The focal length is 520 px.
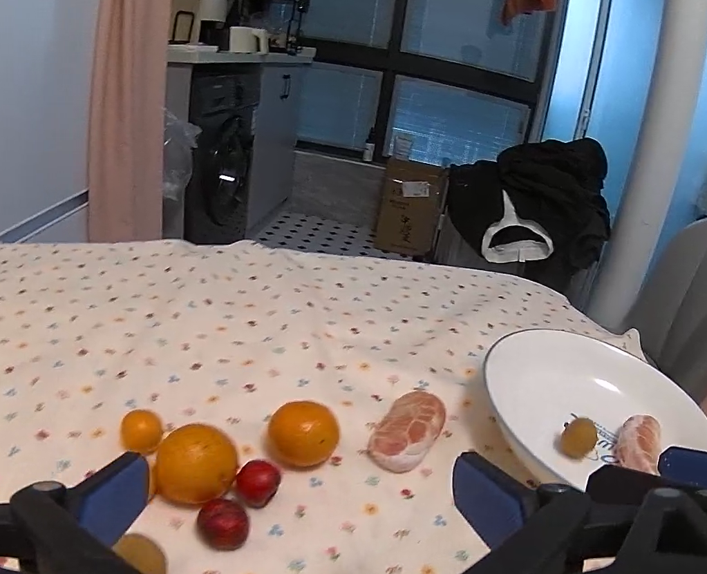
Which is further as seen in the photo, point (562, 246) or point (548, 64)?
point (548, 64)

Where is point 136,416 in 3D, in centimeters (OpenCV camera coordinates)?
(-12.0, 7.1, 26.2)

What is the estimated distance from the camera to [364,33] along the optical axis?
103.10 inches

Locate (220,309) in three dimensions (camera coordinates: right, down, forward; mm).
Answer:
(-112, 18, 425)

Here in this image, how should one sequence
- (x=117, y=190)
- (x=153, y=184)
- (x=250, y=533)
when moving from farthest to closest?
(x=153, y=184), (x=117, y=190), (x=250, y=533)

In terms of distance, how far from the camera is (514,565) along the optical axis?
0.068 meters

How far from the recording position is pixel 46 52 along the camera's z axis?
0.824 metres

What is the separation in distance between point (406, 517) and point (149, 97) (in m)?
1.215

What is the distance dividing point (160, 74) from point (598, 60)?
5.153ft

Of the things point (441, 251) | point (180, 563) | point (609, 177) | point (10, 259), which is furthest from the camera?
point (609, 177)

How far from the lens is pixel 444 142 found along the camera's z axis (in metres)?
2.796

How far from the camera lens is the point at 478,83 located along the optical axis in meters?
2.588

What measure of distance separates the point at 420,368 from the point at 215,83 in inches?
61.05

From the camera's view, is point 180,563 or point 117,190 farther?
point 117,190

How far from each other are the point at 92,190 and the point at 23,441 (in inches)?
40.05

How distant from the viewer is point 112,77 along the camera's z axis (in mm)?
1038

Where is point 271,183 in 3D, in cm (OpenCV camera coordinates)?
(-40.3, -52.7, 254.7)

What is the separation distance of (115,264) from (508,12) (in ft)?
7.079

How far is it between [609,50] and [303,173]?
1.783m

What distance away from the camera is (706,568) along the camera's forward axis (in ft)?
0.185

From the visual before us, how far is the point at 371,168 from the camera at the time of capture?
108.89 inches

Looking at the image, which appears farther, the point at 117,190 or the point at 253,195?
the point at 253,195

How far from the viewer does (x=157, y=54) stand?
113.4cm
